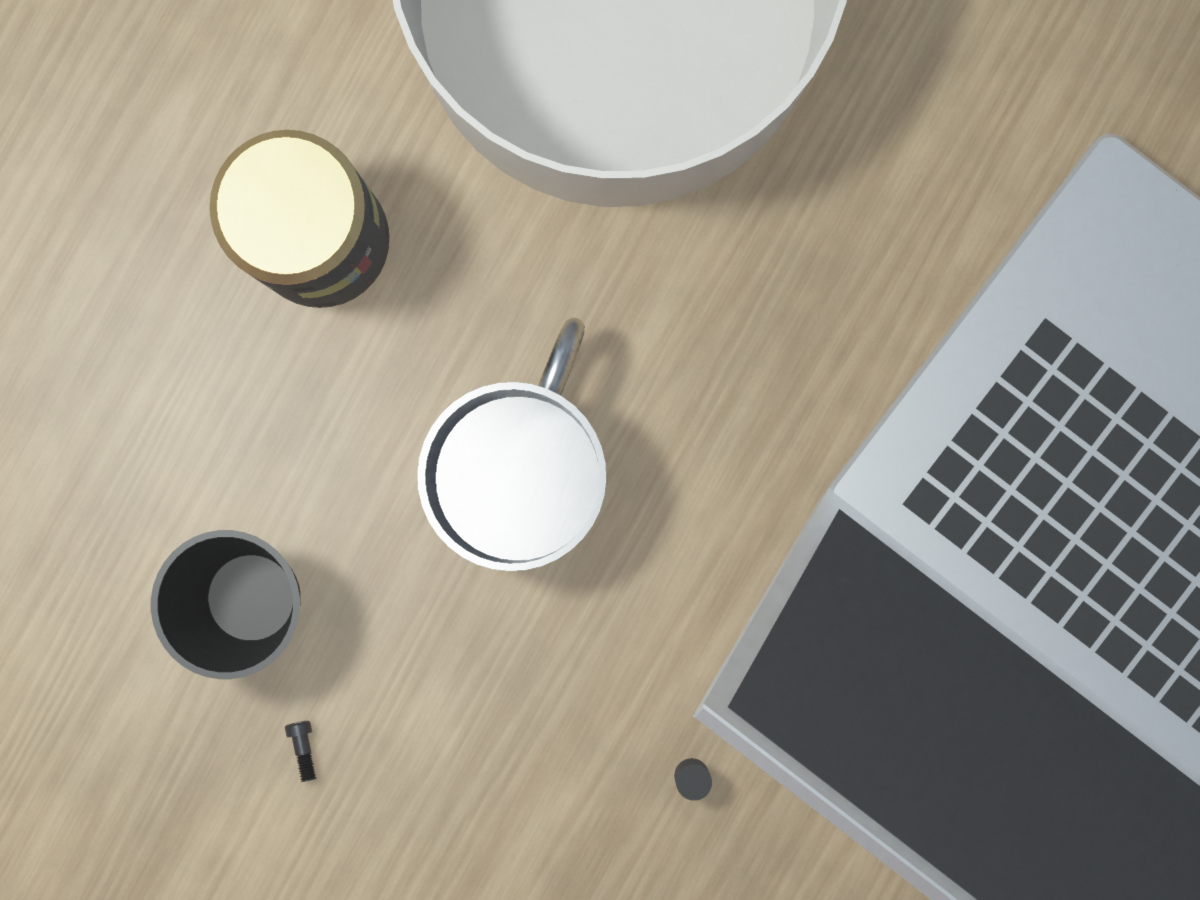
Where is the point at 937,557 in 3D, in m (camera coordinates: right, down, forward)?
(0.159, 0.051, 1.061)

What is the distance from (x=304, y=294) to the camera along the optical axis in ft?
3.297

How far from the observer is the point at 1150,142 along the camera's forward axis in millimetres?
1078

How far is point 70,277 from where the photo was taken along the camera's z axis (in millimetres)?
1077

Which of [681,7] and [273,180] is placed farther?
[681,7]

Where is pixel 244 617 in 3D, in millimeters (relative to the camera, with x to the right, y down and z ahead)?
(-168, 79, 1069)

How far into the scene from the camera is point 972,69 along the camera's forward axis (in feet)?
3.541

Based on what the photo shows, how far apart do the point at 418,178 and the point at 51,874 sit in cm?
37.4

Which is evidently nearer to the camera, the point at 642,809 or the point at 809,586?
the point at 809,586

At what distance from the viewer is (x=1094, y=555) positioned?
1061 mm

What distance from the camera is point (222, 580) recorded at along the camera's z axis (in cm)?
106.9

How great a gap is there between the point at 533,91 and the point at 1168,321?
0.320 m

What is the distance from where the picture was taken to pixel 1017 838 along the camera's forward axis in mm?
942

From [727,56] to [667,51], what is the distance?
0.094 ft

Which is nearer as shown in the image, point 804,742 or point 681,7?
point 804,742

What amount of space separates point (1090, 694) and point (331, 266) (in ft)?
1.333

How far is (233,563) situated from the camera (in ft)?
3.508

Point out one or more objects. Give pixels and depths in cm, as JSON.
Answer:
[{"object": "can", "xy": [299, 218], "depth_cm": 95.5}, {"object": "bolt", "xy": [302, 748], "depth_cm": 106.1}]
